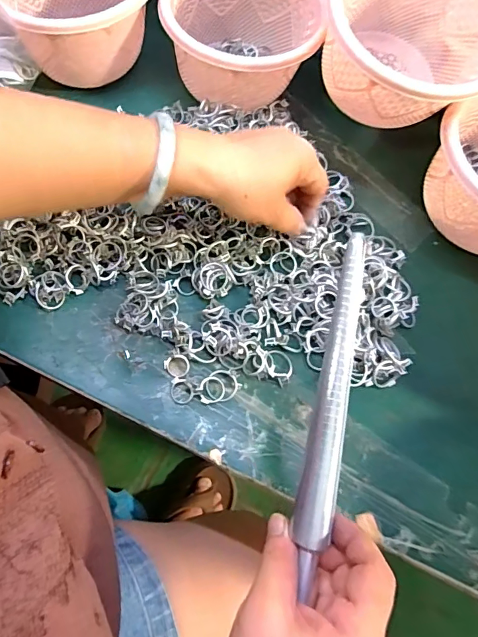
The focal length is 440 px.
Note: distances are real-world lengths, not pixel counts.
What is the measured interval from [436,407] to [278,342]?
0.128m

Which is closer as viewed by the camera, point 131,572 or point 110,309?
point 110,309

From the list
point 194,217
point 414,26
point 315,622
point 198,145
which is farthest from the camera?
point 414,26

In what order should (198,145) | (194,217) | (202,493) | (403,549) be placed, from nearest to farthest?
(198,145)
(403,549)
(194,217)
(202,493)

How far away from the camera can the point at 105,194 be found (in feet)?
0.891

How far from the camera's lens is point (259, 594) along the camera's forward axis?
251 millimetres

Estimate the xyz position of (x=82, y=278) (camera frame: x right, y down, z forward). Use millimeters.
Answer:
(-127, -33, 336)

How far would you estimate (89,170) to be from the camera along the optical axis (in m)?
0.254

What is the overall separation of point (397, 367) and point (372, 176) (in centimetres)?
19.4

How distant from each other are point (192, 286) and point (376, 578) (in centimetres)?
22.1

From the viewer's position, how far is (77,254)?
34.0cm

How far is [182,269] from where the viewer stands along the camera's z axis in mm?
359

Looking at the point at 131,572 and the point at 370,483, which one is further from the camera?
the point at 131,572

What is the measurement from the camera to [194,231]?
0.371 meters

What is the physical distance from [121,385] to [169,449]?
718 mm

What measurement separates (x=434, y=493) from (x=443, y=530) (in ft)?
0.073

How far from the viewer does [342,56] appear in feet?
1.125

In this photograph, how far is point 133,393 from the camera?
0.324 metres

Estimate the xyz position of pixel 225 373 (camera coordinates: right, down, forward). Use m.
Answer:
(-0.013, 0.040, 0.337)

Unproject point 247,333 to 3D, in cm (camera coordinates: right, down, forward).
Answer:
(0.4, 1.0, 34.5)

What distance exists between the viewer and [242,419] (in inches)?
13.12

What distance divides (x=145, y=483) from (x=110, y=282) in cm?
73.8

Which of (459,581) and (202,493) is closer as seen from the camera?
(459,581)
